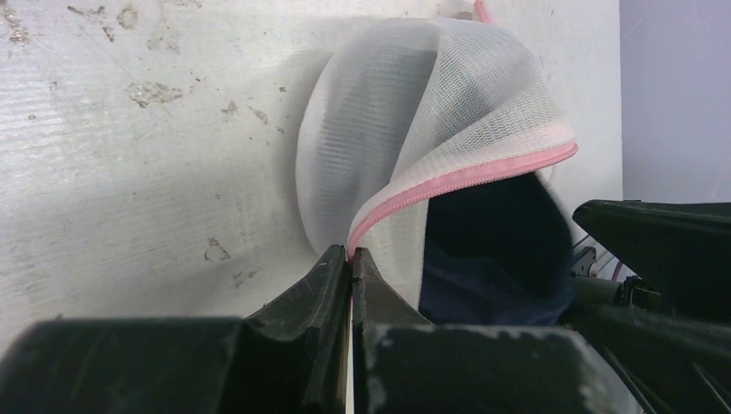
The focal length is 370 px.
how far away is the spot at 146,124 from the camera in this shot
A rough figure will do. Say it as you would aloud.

seventeen centimetres

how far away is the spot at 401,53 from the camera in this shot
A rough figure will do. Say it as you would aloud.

sixteen centimetres

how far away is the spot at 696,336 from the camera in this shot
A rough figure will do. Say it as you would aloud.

thirteen centimetres

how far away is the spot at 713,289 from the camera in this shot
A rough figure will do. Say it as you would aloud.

eighteen centimetres

